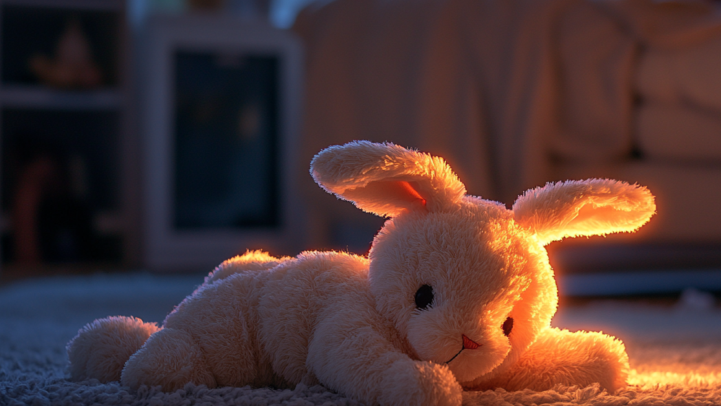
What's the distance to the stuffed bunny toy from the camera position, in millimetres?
about 777mm

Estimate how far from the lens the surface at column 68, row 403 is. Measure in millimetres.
about 743mm

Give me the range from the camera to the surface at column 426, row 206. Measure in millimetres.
about 796mm

